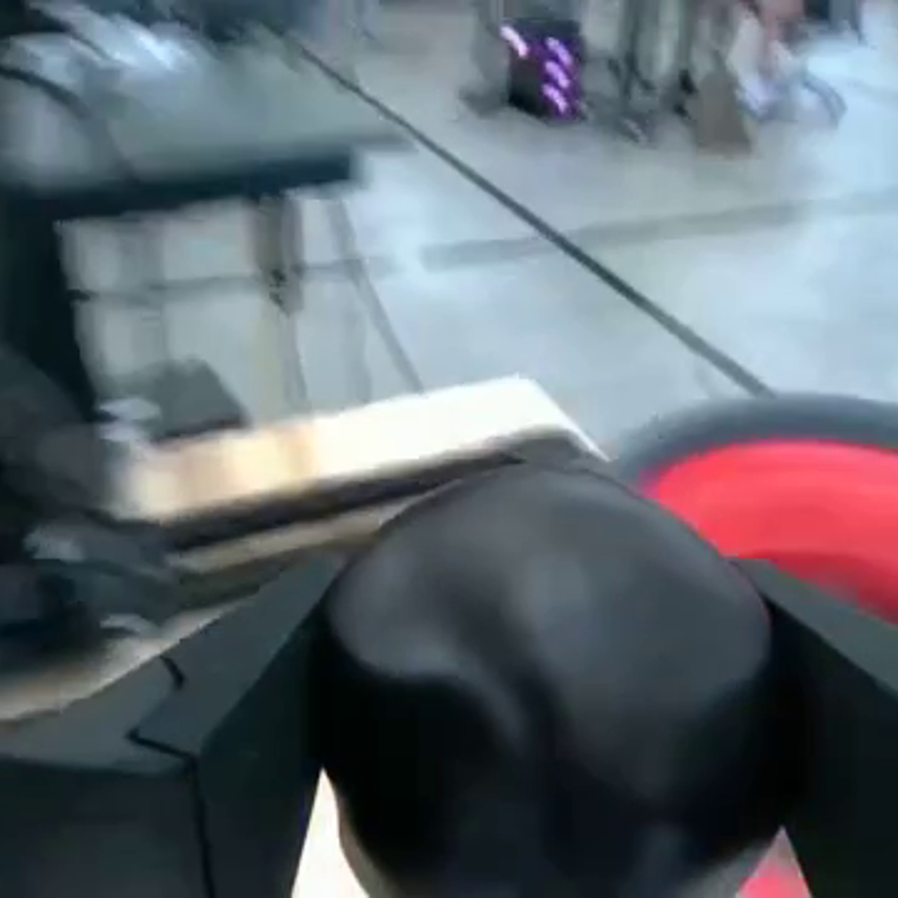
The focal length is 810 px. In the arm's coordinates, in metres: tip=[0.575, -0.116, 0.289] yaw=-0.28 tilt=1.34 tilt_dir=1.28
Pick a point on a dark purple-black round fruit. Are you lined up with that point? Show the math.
Dark purple-black round fruit: at (547, 664)
Going straight down, the gripper lands at: (537, 592)
Error right in the picture ~ -0.002 m
Error up in the picture ~ -0.026 m
Picture right, in the arm's axes = (cos(yaw), sin(yaw)) = (cos(-0.28), sin(-0.28)) = (0.961, -0.276)
Picture up, in the arm's axes = (-sin(yaw), cos(yaw)) = (0.276, 0.961)
Move = error right * picture right + error up * picture up = -0.002 * (0.961, -0.276) + (-0.026) * (0.276, 0.961) = (-0.009, -0.024) m
Target = tip + move = (0.575, -0.116) + (-0.009, -0.024) = (0.566, -0.140) m
Distance to move = sqrt((-0.009)**2 + (-0.024)**2) = 0.026 m
Lined up (within 0.02 m)? 0.026 >= 0.02, so no
